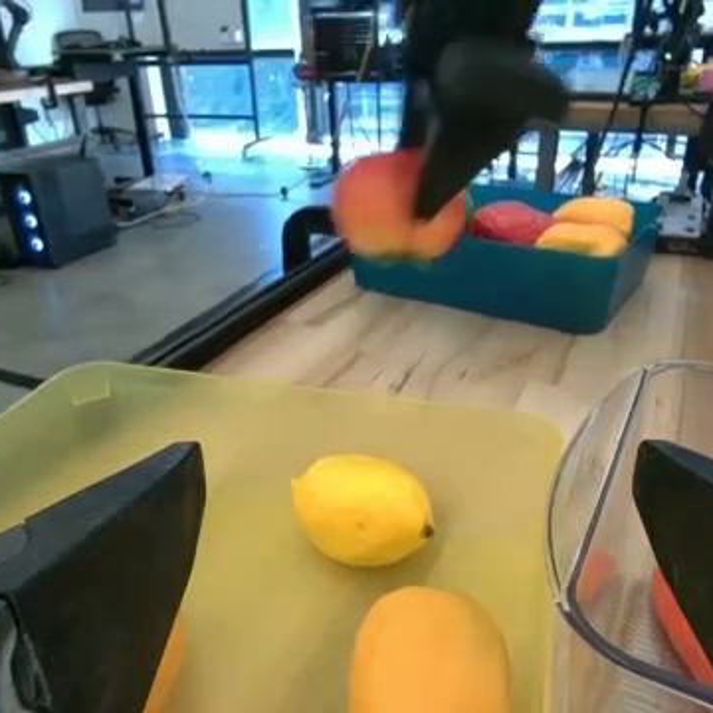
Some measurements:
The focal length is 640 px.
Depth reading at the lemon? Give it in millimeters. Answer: 274
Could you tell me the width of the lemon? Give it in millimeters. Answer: 60
